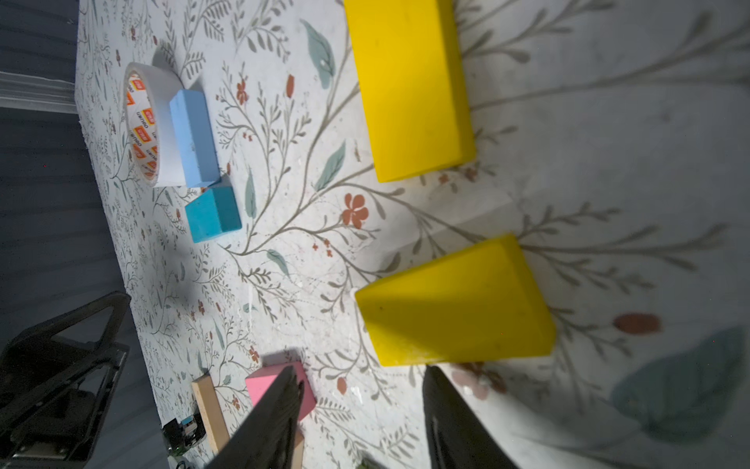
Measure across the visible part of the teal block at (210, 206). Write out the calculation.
Actual span ≈ 3.0 cm
Edges: (206, 190), (218, 235)
Apparent span = √((218 − 206)² + (235 − 190)²) = 47 px
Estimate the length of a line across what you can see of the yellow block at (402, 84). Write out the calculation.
Actual span ≈ 3.2 cm
Edges: (361, 92), (462, 73)
Apparent span = √((462 − 361)² + (92 − 73)²) = 103 px
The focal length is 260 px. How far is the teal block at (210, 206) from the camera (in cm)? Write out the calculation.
Distance = focal length × actual span ÷ apparent span = 260 × 3.0 ÷ 47 = 16.6 cm
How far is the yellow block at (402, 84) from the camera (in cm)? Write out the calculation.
Distance = focal length × actual span ÷ apparent span = 260 × 3.2 ÷ 103 = 8.1 cm
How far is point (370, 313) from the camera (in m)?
0.10
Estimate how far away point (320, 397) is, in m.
0.17
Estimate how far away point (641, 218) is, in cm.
6.3
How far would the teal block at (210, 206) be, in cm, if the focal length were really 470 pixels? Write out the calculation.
Distance = focal length × actual span ÷ apparent span = 470 × 3.0 ÷ 47 = 30.0 cm
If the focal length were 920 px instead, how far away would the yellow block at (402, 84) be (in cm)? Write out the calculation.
Distance = focal length × actual span ÷ apparent span = 920 × 3.2 ÷ 103 = 28.6 cm
